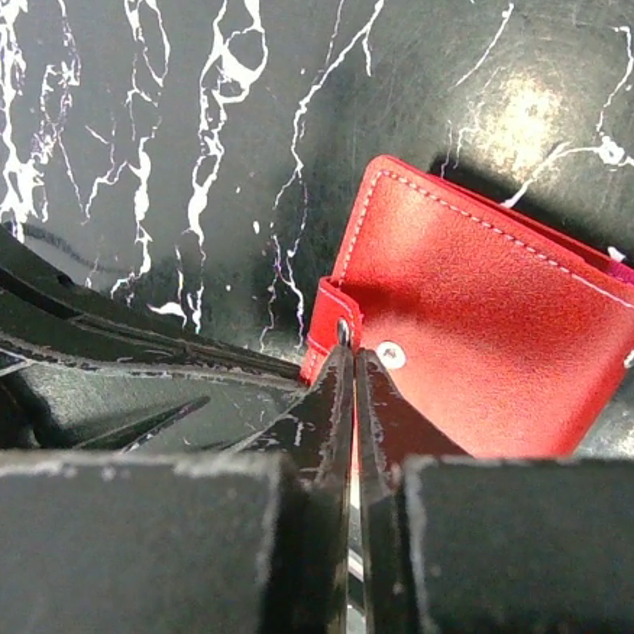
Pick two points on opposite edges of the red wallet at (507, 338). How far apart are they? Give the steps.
Real size ≈ 8.0 cm
Edge pixels: (336, 263), (616, 386)
Size in pixels = √((616 - 336)² + (386 - 263)²) = 306 px
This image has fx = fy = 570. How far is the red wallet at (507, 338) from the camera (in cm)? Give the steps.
Depth = focal length × real size / size in pixels = 570 × 8.0 / 306 = 14.9 cm
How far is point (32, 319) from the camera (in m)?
0.14
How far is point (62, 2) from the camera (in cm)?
23.5
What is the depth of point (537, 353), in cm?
13.9
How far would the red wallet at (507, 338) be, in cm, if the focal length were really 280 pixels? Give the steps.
Depth = focal length × real size / size in pixels = 280 × 8.0 / 306 = 7.3 cm
